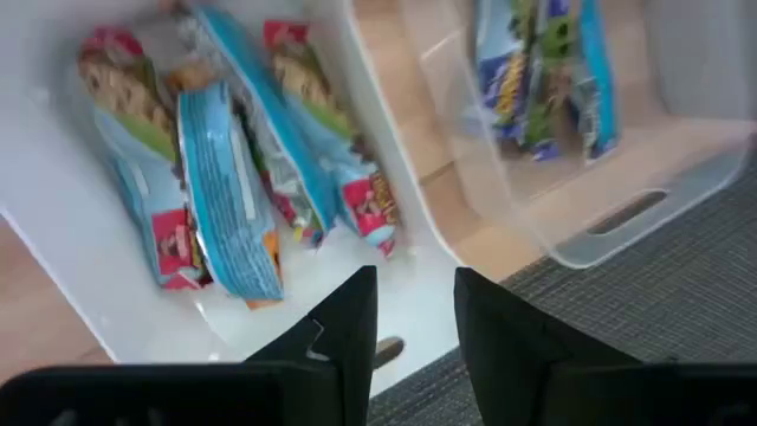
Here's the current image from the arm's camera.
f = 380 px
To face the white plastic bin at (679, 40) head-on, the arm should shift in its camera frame up.
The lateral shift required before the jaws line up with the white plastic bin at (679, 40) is 0.191 m right.
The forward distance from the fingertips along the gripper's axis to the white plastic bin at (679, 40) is 0.187 m.
